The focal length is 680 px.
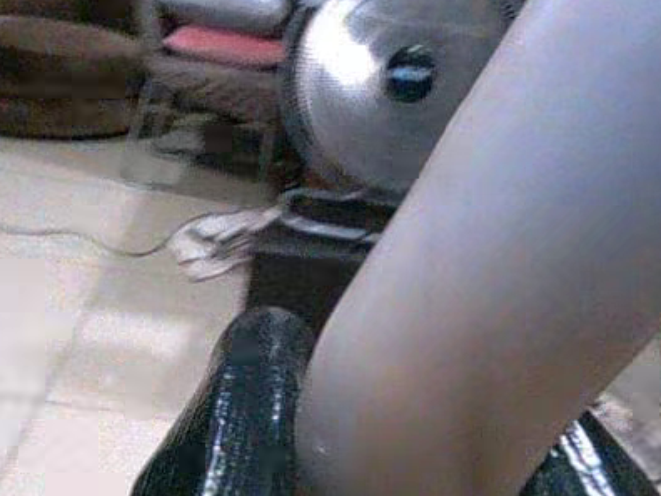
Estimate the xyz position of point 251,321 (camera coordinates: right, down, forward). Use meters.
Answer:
(-0.010, 0.010, 0.087)

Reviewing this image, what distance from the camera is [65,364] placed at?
1128 mm

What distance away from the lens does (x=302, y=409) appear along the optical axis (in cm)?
6.3

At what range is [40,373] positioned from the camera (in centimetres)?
109.6

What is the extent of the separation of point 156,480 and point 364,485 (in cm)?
1.8

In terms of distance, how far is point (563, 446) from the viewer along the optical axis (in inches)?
2.32

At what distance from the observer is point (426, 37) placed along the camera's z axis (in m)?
1.096

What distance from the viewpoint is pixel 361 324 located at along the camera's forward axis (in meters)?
0.060

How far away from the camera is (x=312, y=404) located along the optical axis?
62mm

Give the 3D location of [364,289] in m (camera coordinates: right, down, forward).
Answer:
(0.003, 0.004, 0.062)

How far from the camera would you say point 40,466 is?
3.050ft

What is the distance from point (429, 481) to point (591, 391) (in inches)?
0.64

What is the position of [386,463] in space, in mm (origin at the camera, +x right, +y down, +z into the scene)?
(5, 19, 58)

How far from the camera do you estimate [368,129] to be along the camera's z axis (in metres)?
1.110
